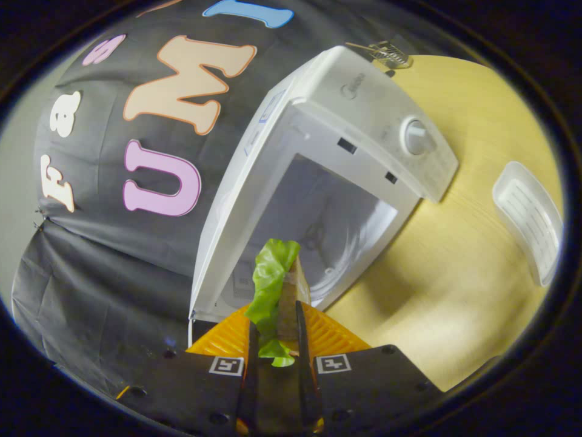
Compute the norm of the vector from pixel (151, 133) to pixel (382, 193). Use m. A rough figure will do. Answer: I'd say 0.62 m.
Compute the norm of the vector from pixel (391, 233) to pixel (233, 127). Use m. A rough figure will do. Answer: I'd say 0.52 m.
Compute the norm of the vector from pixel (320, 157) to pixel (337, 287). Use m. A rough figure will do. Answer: I'd say 0.26 m.
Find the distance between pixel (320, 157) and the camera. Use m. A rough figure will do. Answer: Maybe 0.17 m.
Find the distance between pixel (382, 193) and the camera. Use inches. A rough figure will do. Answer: It's 9 in away.
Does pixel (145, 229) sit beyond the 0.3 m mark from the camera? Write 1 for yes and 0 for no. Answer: 1
